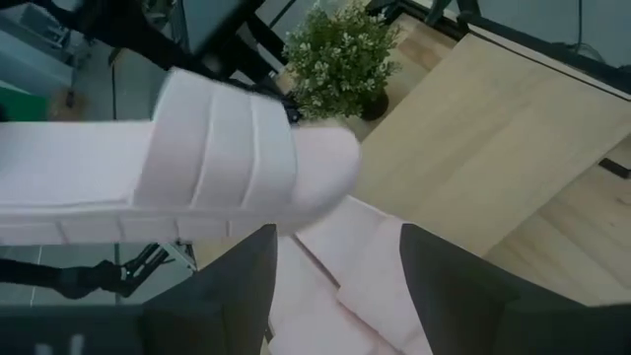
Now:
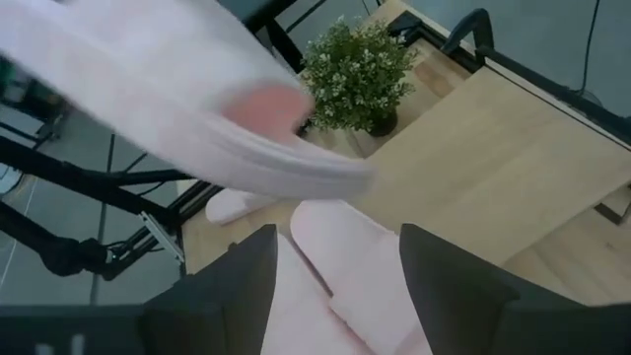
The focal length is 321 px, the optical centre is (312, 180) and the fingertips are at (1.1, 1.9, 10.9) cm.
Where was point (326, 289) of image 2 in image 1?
[333, 281]
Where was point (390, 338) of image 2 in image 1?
[402, 326]
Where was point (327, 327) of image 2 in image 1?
[337, 320]
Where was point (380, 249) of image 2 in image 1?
[380, 235]
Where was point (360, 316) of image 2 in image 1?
[370, 307]
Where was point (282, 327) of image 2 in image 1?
[293, 320]
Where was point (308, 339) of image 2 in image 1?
[320, 334]
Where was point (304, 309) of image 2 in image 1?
[312, 302]
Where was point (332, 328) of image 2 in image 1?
[343, 320]
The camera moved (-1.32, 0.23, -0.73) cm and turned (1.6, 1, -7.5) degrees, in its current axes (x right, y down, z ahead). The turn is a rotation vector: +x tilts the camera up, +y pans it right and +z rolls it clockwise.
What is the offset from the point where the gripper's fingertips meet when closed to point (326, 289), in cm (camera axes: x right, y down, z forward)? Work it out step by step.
Same point in image 1: (333, 281)
Lens distortion: small
Corrected for the turn = (333, 281) rotated by (-1.6, -1, 7.5) degrees = (314, 292)
Parallax in x = 314 - 326 = -12 px
Pixels from centre = 314 - 312 = 2 px
Depth = (focal length × move right - pixels from centre × move ahead) / parallax = (321 × (-1.32) - 2 × (-0.73)) / (-12) = (-423.72 - (-1.46)) / (-12) = -422.26 / (-12) = 35.2 cm
Right of the camera = (x - centre x) × depth / focal length = (326 - 312) × 35.2 / 321 = 1.5 cm
Down from the camera = (y - centre y) × depth / focal length = (289 - 180) × 35.2 / 321 = 12.0 cm
From the fingertips = (right, down, depth) - fingertips = (1.5, 12.0, 35.2) - (1.1, 1.9, 10.9) = (0.4, 10.1, 24.3) cm
Between the fingers? no
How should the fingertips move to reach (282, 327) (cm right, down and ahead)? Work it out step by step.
Same point in image 1: (293, 320)
Lens distortion: small
Corrected for the turn = (293, 320) rotated by (-1.6, -1, 7.5) degrees = (268, 327)
Parallax in x = 268 - 282 = -14 px
Pixels from centre = 268 - 312 = -44 px
Depth = (focal length × move right - pixels from centre × move ahead) / parallax = (321 × (-1.32) - (-44) × (-0.73)) / (-14) = (-423.72 - 32.12) / (-14) = -455.84 / (-14) = 32.6 cm
Right of the camera ≈ -3.1 cm
Down from the camera ≈ 15.1 cm
From the fingertips = (right, down, depth) - fingertips = (-3.1, 15.1, 32.6) - (1.1, 1.9, 10.9) = (-4.2, 13.2, 21.7) cm
Between the fingers? no
